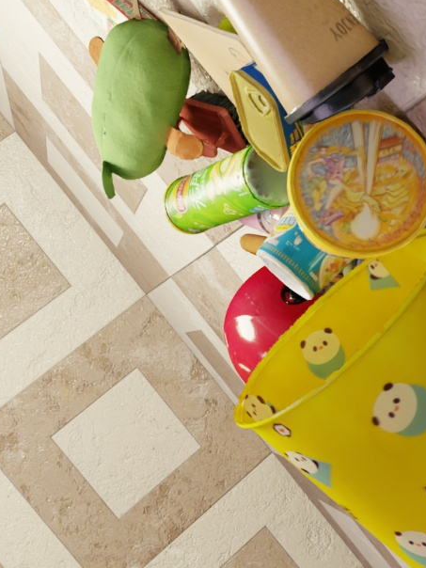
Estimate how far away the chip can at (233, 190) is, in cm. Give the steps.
Opposite edges: (164, 210), (286, 172)
Real size across the line of sight ≈ 13.8 cm
Size in the image = √((286 − 164)² + (210 − 172)²) = 128 px
Focal length ≈ 860 px
Depth = focal length × real size ÷ size in the image = 860 × 13.8 ÷ 128 = 92.7 cm
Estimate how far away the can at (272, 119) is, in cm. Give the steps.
Opposite edges: (229, 73), (298, 143)
Real size across the line of sight ≈ 8.2 cm
Size in the image = √((298 − 229)² + (143 − 73)²) = 98 px
Depth = focal length × real size ÷ size in the image = 860 × 8.2 ÷ 98 = 72.0 cm
